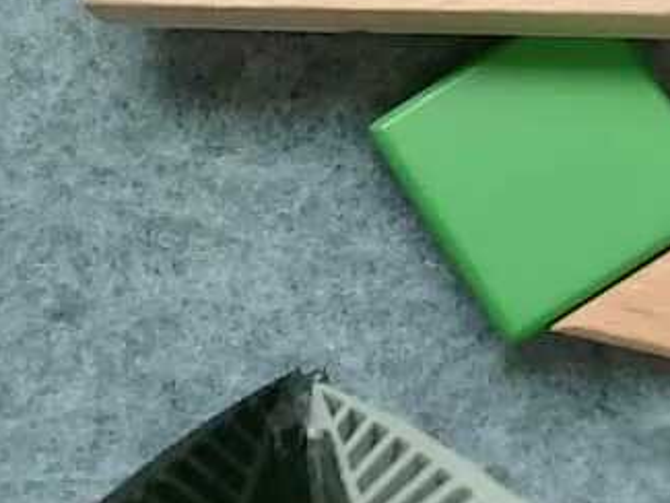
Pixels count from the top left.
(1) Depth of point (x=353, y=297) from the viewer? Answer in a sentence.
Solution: The distance from the camera to point (x=353, y=297) is 0.133 meters.
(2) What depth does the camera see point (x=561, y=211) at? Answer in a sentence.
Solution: The distance from the camera to point (x=561, y=211) is 0.121 meters.
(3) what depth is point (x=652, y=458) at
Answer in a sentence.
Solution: The depth of point (x=652, y=458) is 0.127 meters.
